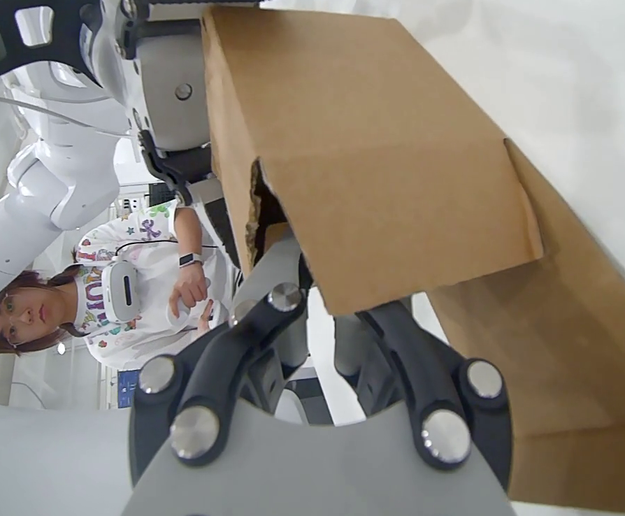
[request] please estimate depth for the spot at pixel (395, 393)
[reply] Around 7.4 centimeters
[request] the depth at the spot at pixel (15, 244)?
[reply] Around 44.6 centimeters
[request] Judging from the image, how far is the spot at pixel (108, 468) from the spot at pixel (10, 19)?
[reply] Around 46.5 centimeters
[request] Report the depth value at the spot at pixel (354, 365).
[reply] Around 9.3 centimeters
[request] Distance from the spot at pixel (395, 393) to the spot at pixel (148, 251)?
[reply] Around 97.8 centimeters
